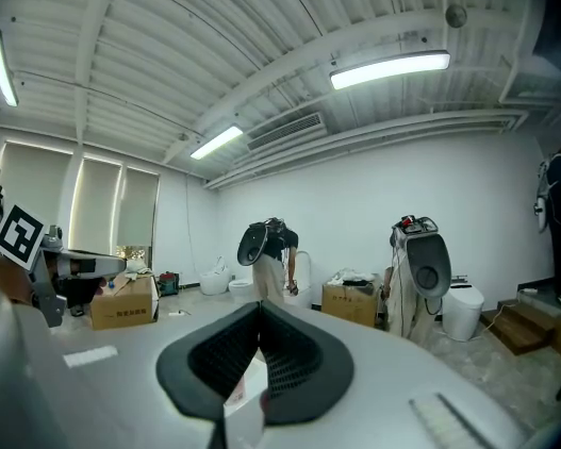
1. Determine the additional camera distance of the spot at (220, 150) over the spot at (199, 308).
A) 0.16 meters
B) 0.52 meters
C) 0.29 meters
B) 0.52 meters
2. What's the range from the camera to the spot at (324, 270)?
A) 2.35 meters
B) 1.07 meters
A) 2.35 meters
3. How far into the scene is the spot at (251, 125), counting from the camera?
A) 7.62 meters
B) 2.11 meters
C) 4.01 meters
B) 2.11 meters
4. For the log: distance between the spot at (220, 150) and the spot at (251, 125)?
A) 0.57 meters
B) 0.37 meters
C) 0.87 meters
C) 0.87 meters
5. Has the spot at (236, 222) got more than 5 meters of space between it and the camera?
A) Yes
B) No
B) No
